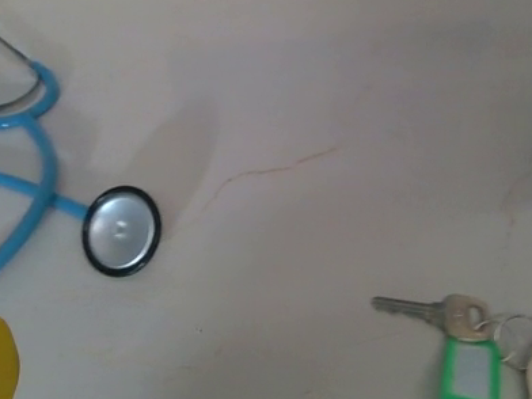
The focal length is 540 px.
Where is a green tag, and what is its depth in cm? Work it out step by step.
Pixel: (472, 363)
Opposite edges: (443, 382), (500, 383)
Size in the image = √((500 - 443)² + (383 - 382)²) = 57 px
Real size ≈ 2.3 cm
Distance = focal length · real size / size in the image = 540 · 2.3 / 57 = 21.8 cm
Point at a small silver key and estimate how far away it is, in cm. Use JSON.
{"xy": [460, 315], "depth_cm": 24.6}
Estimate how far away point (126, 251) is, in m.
0.266
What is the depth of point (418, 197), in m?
0.299
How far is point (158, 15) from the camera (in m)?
0.455
